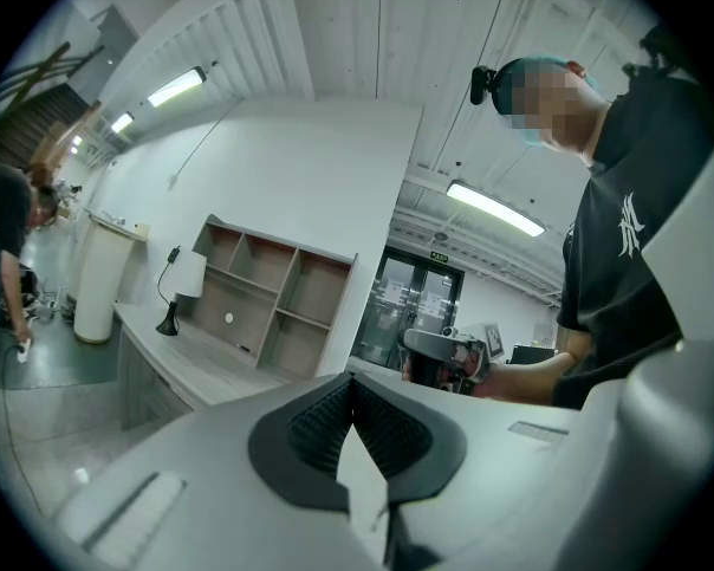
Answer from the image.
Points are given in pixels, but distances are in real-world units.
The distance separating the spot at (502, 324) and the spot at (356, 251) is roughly 4214 mm.
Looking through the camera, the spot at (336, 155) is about 1022 mm away.
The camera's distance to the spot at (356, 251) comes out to 888 mm.
